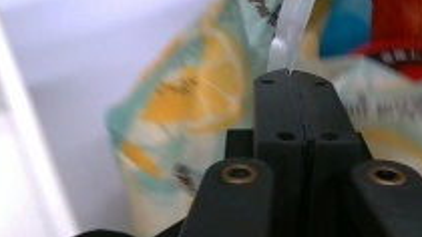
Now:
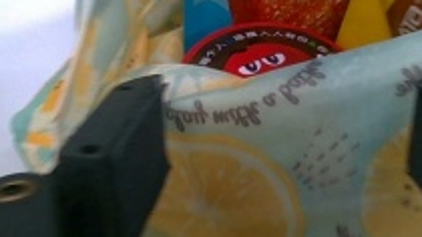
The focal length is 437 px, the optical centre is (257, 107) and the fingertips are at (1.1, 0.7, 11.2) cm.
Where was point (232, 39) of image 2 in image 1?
[379, 59]
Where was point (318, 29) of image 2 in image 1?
out of view
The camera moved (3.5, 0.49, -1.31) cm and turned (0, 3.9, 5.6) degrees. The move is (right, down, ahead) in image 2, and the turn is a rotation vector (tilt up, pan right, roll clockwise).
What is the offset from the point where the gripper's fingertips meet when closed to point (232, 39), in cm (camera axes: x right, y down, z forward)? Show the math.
Same point in image 1: (379, 59)
Lens distortion: small
Corrected for the turn = (379, 59) rotated by (0, -3.9, -5.6) degrees = (342, 50)
Disparity in x = 342 − 232 = 110 px
Pixels from centre = 342 − 257 = 85 px
Depth = (focal length × move right − pixels from centre × move ahead) / disparity = (437 × 3.5 − 85 × (-1.31)) / 110 = (1529.5 − (-111.35)) / 110 = 1640.85 / 110 = 14.9 cm
Right of the camera = (x − centre x) × depth / focal length = (232 − 257) × 14.9 / 437 = -0.9 cm
Down from the camera = (y − centre y) × depth / focal length = (39 − 107) × 14.9 / 437 = -2.3 cm
Offset = (right, down, depth) − fingertips = (-0.9, -2.3, 14.9) − (1.1, 0.7, 11.2) = (-2.0, -3.0, 3.7) cm
Is that point where the fingertips would close? no
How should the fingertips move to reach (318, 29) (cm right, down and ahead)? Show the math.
Same point in image 1: out of view, so can't triangulate
Depth by eye ≈ 16.5 cm
Right of the camera = (x − centre x) × depth / focal length = (318 − 257) × 16.5 / 437 = 2.3 cm
Down from the camera = (y − centre y) × depth / focal length = (29 − 107) × 16.5 / 437 = -2.9 cm
Offset = (right, down, depth) − fingertips = (2.3, -2.9, 16.5) − (1.1, 0.7, 11.2) = (1.2, -3.6, 5.3) cm
Is that point where the fingertips would close? no
